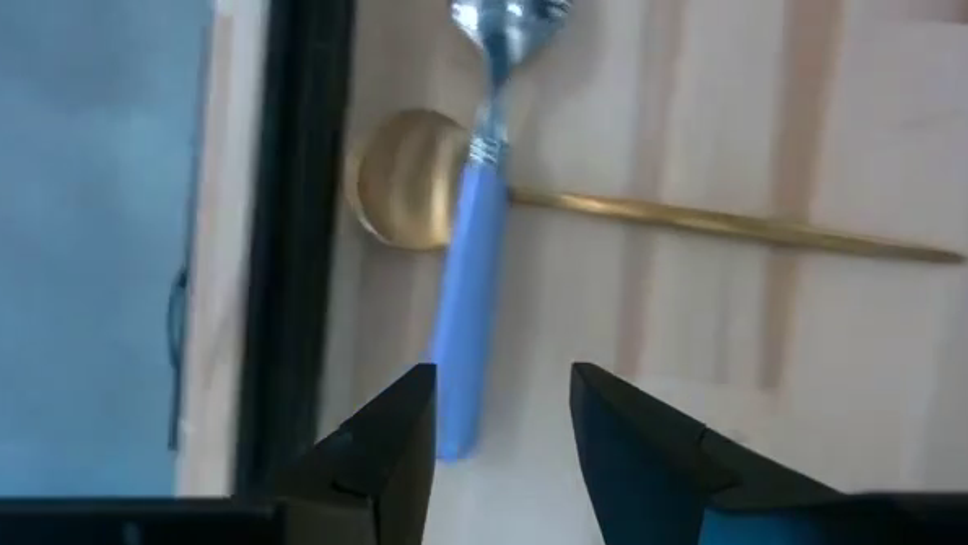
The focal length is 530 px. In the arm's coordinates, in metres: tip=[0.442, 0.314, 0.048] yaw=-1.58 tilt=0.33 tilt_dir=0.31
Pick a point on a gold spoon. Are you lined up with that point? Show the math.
Gold spoon: at (404, 171)
Spot straight below the gripper: (512, 356)
Offset right in the picture ~ -0.027 m
Offset up in the picture ~ 0.051 m
Picture right, in the arm's axes = (cos(yaw), sin(yaw)) = (cos(-1.58), sin(-1.58)) = (-0.009, -1.000)
Picture up, in the arm's axes = (-sin(yaw), cos(yaw)) = (1.000, -0.009)
Move = offset right * picture right + offset up * picture up = -0.027 * (-0.009, -1.000) + 0.051 * (1.000, -0.009) = (0.051, 0.027) m
Goal = tip + move = (0.442, 0.314) + (0.051, 0.027) = (0.493, 0.341) m
Distance to move = sqrt(0.051**2 + 0.027**2) = 0.058 m
Lined up (within 0.02 m)? 0.058 >= 0.02, so no
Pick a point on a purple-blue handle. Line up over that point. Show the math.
Purple-blue handle: at (462, 319)
Spot straight below the gripper: (512, 356)
Offset right in the picture ~ -0.013 m
Offset up in the picture ~ 0.012 m
Picture right, in the arm's axes = (cos(yaw), sin(yaw)) = (cos(-1.58), sin(-1.58)) = (-0.009, -1.000)
Picture up, in the arm's axes = (-sin(yaw), cos(yaw)) = (1.000, -0.009)
Move = offset right * picture right + offset up * picture up = -0.013 * (-0.009, -1.000) + 0.012 * (1.000, -0.009) = (0.012, 0.013) m
Goal = tip + move = (0.442, 0.314) + (0.012, 0.013) = (0.454, 0.327) m
Distance to move = sqrt(0.012**2 + 0.013**2) = 0.018 m
Already lined up (within 0.02 m)? 0.018 < 0.02, so yes
